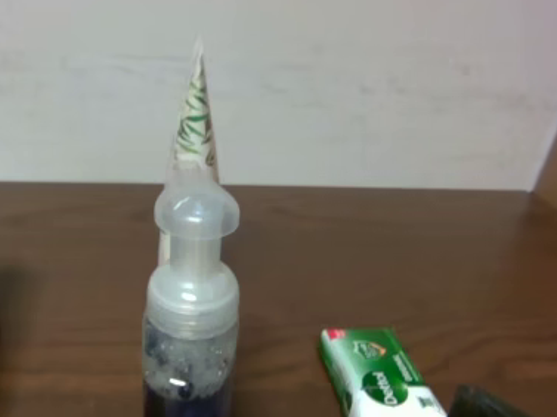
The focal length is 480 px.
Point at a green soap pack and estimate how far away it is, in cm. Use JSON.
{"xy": [395, 414], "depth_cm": 28.1}
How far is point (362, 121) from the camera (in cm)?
60.2
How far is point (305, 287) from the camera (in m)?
0.438
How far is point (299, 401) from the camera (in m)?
0.319
